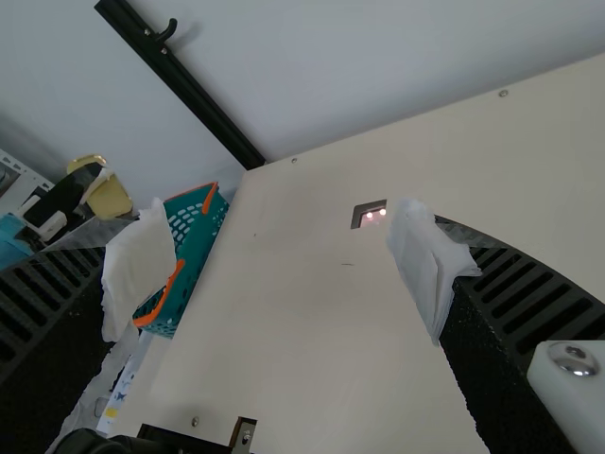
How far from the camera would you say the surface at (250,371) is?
About 0.578 metres.

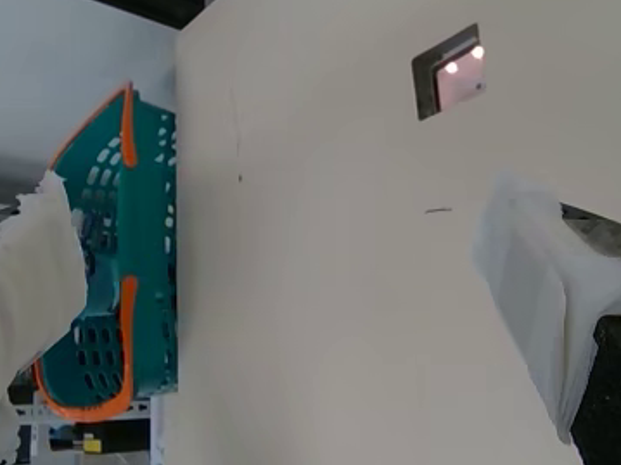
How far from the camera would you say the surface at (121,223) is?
About 0.725 metres.

